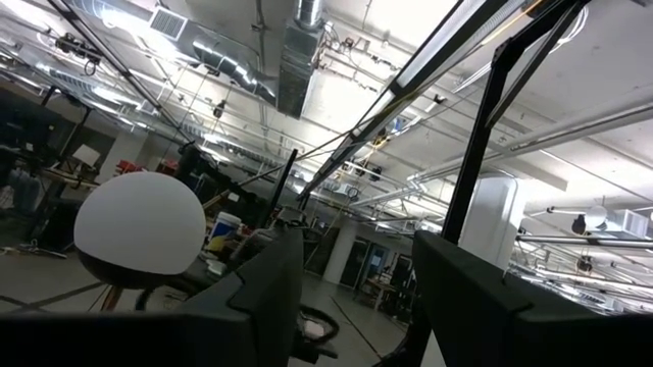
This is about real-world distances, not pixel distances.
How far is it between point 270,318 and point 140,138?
589.8cm

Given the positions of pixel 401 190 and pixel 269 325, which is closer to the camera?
pixel 269 325

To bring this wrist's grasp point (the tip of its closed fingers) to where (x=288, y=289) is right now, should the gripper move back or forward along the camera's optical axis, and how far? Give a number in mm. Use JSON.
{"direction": "back", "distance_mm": 28}

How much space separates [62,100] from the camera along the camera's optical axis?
4.795 m

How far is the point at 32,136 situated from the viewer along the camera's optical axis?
3.402m

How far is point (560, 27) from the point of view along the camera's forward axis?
67.2 centimetres

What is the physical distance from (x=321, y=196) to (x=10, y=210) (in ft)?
12.818

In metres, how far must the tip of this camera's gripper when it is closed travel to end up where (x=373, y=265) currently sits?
5.484

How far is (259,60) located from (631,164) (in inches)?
149.82

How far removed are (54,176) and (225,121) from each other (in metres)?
2.408

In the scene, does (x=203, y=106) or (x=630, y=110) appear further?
(x=203, y=106)

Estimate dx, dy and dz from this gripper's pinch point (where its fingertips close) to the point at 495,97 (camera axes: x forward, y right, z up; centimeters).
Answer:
(68.6, 39.2, 23.7)

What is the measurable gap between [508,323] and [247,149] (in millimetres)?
5595

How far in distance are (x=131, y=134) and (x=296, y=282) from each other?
5925 millimetres

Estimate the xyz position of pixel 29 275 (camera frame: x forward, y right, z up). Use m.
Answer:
(2.905, -2.668, -0.788)

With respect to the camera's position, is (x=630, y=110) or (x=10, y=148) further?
(x=10, y=148)

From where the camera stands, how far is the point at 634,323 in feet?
0.123

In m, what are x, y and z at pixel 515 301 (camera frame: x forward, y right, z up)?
(0.061, 0.035, -0.021)

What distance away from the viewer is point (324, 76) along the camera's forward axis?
3.462 m

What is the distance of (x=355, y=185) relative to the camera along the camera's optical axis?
5.597m

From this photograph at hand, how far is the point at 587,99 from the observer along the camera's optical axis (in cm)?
261.3

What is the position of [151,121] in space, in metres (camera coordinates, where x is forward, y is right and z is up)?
(5.243, -2.840, 1.043)

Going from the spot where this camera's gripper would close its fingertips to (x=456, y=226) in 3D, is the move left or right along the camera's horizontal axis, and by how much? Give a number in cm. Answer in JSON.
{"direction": "right", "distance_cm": 27.2}

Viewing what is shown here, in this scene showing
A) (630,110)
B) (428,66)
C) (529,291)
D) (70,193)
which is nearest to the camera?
(529,291)

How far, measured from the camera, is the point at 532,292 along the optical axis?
6.5 centimetres

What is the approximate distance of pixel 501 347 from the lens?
0.061m

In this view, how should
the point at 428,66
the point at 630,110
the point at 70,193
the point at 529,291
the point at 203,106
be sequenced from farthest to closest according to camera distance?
the point at 203,106
the point at 70,193
the point at 630,110
the point at 428,66
the point at 529,291
